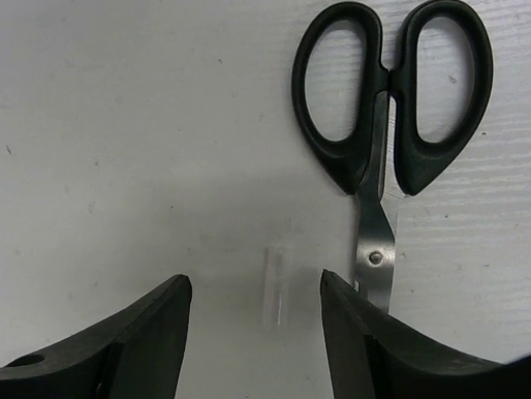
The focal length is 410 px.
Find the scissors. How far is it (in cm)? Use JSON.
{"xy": [353, 159], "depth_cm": 14.2}
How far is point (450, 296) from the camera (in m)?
0.155
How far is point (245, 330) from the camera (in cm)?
17.2
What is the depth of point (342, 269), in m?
0.159
